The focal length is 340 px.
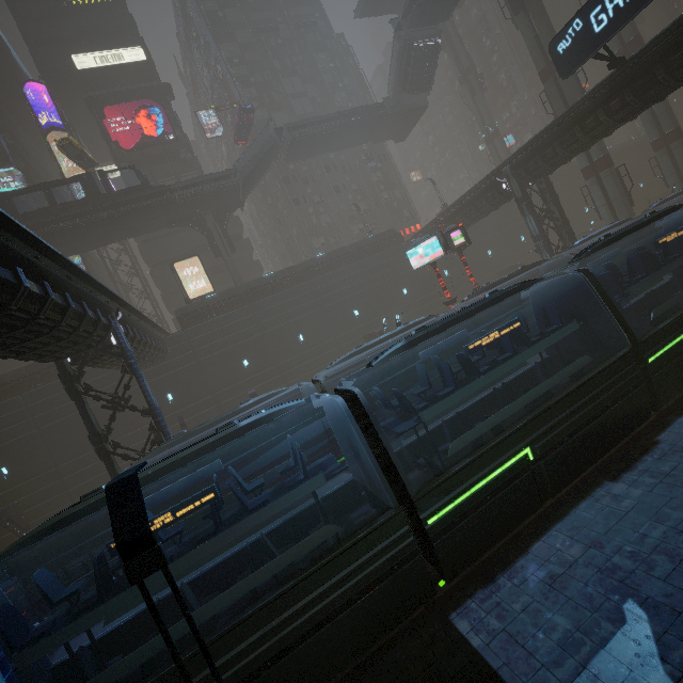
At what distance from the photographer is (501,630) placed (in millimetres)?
6199

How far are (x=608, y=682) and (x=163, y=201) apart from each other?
121ft

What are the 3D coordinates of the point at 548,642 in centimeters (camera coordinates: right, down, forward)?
(343, 500, 567)

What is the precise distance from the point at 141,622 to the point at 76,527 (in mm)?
24453

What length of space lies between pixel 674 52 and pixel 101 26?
55.0 m

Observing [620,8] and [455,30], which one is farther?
[455,30]

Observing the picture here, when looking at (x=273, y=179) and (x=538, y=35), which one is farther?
(x=273, y=179)

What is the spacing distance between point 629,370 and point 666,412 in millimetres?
3829

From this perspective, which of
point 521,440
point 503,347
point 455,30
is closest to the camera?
point 521,440

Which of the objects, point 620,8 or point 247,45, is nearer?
point 620,8

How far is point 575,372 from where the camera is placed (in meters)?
10.2

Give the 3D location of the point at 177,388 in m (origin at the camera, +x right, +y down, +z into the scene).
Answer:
(-13.70, 3.97, 28.56)

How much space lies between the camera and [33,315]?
9898mm

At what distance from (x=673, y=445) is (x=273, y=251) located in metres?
52.0

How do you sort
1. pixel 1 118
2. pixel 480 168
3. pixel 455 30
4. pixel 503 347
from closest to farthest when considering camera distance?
pixel 503 347
pixel 1 118
pixel 455 30
pixel 480 168

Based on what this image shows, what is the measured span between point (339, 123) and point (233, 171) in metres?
13.3

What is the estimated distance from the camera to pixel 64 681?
290 inches

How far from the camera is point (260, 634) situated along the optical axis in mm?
6230

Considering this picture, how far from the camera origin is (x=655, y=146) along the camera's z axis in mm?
32594

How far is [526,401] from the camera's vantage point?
884 cm

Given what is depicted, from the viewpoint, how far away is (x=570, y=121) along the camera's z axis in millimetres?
19703

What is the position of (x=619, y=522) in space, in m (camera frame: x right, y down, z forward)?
(5.88, 3.83, 7.23)

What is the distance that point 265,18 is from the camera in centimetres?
4694
